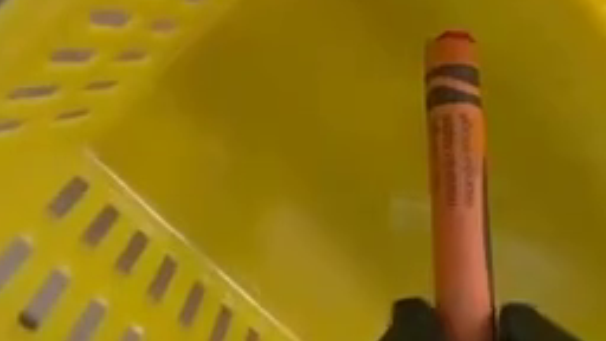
Checking: how far is the surface at x=517, y=188 from my camera right now?
A) 0.042 m
B) 0.289 m
C) 0.079 m
D) 0.151 m
D
Checking: how far is the surface at x=190, y=148 from my camera right now?
A) 0.148 m
B) 0.052 m
C) 0.088 m
A
Checking: how far is the surface at x=129, y=195 from my camera right now?
A) 0.079 m
B) 0.149 m
B
Checking: how far is the surface at x=398, y=259 from my camera right now?
A) 0.155 m
B) 0.092 m
A
Checking: how far is the surface at x=31, y=266 from my camera right now?
A) 0.078 m
B) 0.116 m
B
Checking: how far is the surface at x=105, y=294 from my camera right now?
A) 0.026 m
B) 0.012 m
C) 0.125 m
D) 0.058 m
C
